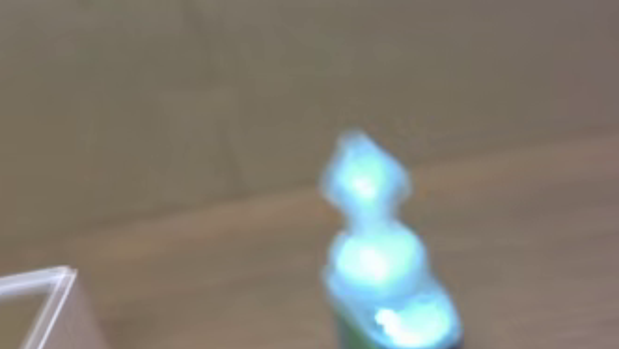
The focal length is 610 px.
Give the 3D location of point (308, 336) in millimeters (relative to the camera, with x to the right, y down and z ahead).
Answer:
(-2, 116, 435)

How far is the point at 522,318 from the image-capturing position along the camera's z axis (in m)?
0.418

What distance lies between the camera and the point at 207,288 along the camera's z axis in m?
0.512

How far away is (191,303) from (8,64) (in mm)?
314

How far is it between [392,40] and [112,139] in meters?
0.293

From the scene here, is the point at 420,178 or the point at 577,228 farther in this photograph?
the point at 420,178

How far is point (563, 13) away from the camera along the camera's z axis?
57.6 centimetres

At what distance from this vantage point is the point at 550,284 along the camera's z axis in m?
0.444

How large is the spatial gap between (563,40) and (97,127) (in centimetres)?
44.3

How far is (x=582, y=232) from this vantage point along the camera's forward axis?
1.612 ft

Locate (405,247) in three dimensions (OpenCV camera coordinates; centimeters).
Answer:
(4.2, 3.4, 28.8)

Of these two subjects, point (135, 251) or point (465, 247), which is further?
point (135, 251)

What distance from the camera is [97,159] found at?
0.628m

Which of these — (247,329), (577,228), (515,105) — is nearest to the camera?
(247,329)

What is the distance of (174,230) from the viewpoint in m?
0.617

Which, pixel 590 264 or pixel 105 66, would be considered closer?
pixel 590 264

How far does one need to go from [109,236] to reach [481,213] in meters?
0.374

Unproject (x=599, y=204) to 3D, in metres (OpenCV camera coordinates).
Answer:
(0.220, 0.025, 0.521)

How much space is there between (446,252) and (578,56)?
0.228 meters

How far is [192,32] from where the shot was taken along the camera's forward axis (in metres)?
0.571

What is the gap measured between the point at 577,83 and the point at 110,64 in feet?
1.419

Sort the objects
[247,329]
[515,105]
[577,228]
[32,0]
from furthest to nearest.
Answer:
[515,105] > [32,0] > [577,228] > [247,329]

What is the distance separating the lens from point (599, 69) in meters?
0.599
